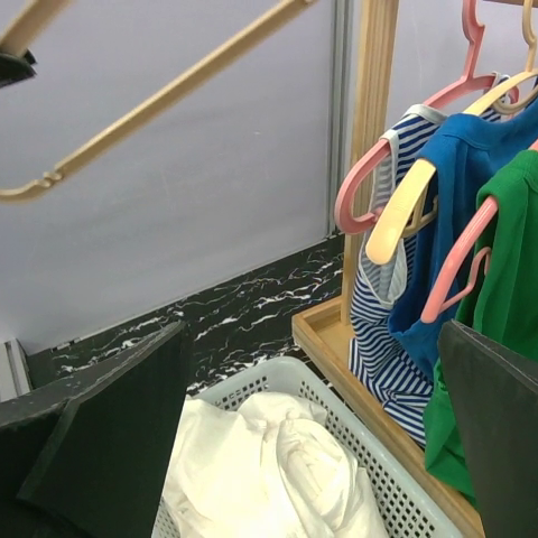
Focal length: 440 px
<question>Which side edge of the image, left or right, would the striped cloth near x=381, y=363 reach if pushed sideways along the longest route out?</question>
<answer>left</answer>
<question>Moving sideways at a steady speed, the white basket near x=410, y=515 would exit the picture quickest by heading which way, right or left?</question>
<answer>right</answer>
